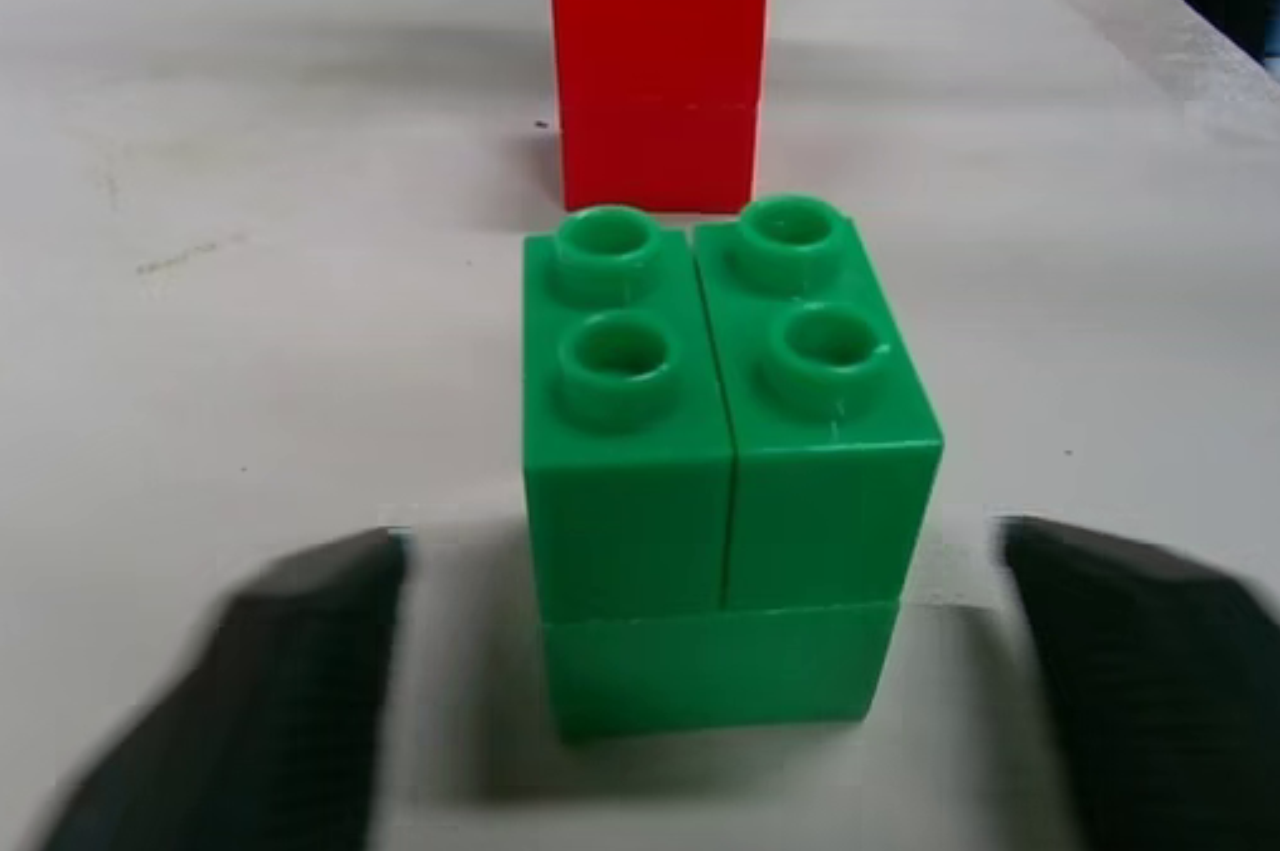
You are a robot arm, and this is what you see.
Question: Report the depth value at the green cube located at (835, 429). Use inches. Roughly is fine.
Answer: approximately 3 in

